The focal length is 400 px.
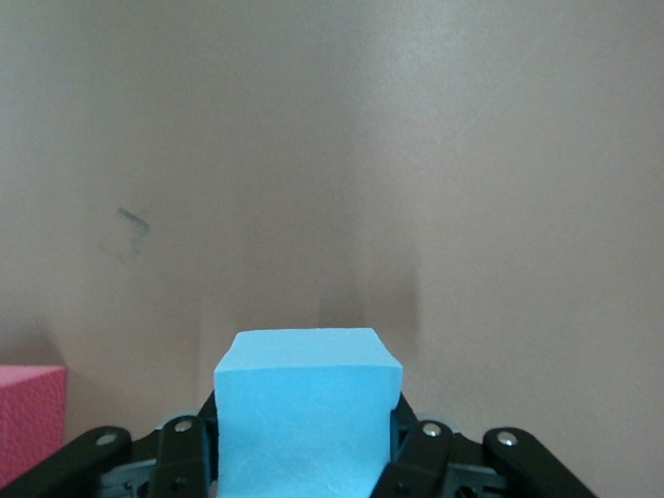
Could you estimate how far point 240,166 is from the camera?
0.209 meters

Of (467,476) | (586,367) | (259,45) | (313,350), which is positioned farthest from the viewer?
(259,45)

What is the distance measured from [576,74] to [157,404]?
0.891ft

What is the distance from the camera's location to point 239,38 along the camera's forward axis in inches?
8.43

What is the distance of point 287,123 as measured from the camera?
8.24 inches

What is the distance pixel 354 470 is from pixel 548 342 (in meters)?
0.123

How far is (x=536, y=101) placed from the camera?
20.4 centimetres

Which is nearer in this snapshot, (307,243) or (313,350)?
(313,350)

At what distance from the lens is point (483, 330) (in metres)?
0.197

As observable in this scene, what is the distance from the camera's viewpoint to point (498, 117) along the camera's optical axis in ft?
0.671

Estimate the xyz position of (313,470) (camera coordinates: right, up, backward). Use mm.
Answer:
(-7, -66, -122)

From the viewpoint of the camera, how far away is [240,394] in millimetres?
120

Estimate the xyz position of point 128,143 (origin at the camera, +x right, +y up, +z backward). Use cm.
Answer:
(-11.0, 5.8, -21.2)

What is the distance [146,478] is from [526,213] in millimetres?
191

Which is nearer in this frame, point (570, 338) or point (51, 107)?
point (570, 338)

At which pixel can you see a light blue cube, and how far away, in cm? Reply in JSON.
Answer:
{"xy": [307, 407], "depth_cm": 12.1}

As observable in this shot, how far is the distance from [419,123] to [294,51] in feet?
0.253

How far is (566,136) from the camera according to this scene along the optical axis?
0.202 meters
